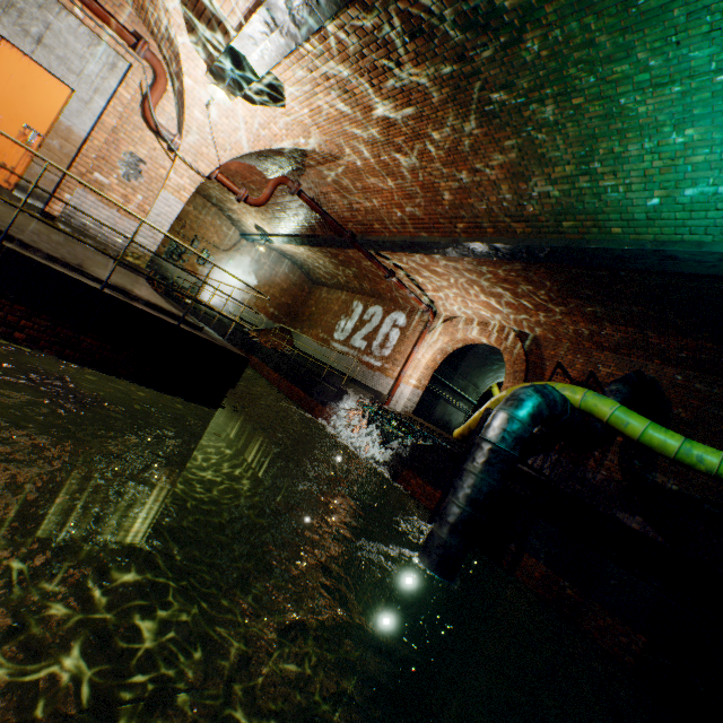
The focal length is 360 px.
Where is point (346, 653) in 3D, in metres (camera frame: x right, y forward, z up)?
(-0.33, 7.89, -6.37)

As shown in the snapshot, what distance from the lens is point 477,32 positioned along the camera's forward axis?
3990 mm

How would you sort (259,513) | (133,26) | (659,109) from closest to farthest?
(659,109)
(133,26)
(259,513)

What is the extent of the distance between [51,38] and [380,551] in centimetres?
1210

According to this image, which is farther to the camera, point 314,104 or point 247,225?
point 247,225

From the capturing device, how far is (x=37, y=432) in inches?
227

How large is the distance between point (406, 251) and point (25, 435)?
8.59 m

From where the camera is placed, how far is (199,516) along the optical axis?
10680 millimetres

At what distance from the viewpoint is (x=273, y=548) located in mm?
10453

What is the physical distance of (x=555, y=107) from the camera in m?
4.45

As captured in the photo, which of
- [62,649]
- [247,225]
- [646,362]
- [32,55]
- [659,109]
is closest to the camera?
[659,109]

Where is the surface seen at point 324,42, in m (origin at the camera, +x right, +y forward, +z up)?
(-0.50, 4.90, 4.33)

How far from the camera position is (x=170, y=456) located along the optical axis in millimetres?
7125

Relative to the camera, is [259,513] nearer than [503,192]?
No

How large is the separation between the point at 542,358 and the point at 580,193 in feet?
20.2

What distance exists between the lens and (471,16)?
3834 mm

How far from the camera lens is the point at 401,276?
43.2 ft

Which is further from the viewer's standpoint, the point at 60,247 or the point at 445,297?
the point at 445,297

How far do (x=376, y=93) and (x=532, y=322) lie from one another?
7.54 m

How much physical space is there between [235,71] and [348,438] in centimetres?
918

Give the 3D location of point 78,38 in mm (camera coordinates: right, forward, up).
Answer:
(-4954, 6328, 5646)

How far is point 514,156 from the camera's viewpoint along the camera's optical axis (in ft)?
17.8

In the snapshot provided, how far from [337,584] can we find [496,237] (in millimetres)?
9169
